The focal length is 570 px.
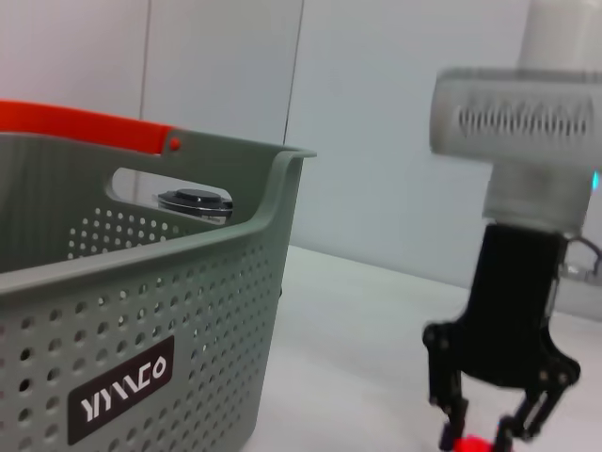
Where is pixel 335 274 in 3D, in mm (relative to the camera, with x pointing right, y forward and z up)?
(58, 821, -64)

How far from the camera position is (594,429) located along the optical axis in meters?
0.475

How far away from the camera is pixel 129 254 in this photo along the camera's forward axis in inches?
7.83

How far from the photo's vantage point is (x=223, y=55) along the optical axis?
29.09 inches

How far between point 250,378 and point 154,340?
0.119m

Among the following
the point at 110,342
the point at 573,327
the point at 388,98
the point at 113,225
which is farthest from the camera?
the point at 388,98

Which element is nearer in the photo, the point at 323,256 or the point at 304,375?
the point at 304,375

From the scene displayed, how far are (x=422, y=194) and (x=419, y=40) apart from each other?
0.230m

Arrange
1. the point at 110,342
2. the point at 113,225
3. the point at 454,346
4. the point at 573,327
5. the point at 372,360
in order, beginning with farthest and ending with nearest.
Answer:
1. the point at 573,327
2. the point at 372,360
3. the point at 113,225
4. the point at 454,346
5. the point at 110,342

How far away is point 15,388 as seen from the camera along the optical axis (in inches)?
6.84

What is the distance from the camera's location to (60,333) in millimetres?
185

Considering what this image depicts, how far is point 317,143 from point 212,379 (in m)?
0.701

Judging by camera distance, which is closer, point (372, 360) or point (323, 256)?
point (372, 360)

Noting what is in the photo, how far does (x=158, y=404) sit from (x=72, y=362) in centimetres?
6.2

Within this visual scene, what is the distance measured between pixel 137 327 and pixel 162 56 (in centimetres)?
47.2

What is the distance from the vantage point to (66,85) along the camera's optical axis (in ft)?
1.678

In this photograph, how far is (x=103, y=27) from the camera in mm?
539

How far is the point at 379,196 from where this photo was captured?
3.005ft

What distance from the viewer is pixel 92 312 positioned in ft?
0.642

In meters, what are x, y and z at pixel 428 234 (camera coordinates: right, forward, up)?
(0.207, 0.890, -0.008)

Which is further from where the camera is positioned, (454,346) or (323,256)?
(323,256)

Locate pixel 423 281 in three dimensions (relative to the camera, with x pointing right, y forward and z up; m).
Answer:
(0.192, 0.856, -0.076)

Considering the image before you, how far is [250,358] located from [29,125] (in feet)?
0.858
